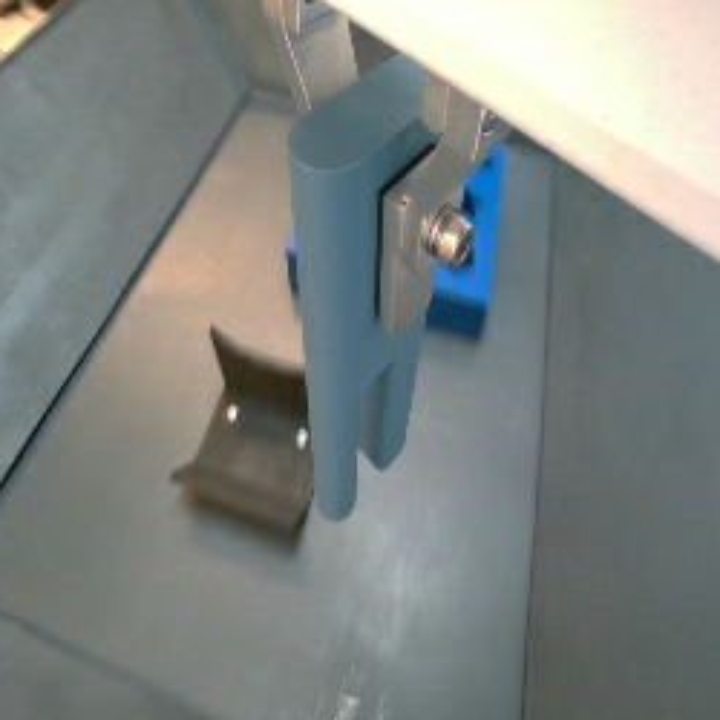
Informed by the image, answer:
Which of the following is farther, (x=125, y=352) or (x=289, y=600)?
(x=125, y=352)

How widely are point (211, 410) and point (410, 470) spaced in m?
0.212

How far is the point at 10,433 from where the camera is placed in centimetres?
43.8

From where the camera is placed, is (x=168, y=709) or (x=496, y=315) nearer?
(x=168, y=709)

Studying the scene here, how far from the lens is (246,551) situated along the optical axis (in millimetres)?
407

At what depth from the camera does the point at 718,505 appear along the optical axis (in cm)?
31.3

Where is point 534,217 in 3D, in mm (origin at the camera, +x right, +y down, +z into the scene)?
(235, -144, 609)

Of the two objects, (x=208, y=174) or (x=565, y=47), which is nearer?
(x=565, y=47)

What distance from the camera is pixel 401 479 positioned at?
440 millimetres

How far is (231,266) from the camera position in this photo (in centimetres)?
56.4

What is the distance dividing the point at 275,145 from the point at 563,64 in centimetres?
66.1

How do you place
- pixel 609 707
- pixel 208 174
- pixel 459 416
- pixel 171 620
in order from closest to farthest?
pixel 609 707 < pixel 171 620 < pixel 459 416 < pixel 208 174

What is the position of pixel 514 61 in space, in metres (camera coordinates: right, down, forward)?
(0.024, -0.035, 0.070)

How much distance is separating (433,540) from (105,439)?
0.339 meters

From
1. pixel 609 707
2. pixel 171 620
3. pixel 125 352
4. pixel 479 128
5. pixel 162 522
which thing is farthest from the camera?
pixel 125 352

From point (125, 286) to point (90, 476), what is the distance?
0.187 m

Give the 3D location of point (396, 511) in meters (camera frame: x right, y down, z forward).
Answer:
(0.034, 0.107, 0.426)

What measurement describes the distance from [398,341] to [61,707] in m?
0.340

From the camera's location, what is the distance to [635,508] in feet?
1.157

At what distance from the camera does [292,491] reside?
1.396 ft

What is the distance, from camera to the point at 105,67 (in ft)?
1.874

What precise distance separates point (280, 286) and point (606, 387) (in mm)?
362

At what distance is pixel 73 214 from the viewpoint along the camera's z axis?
0.513 metres
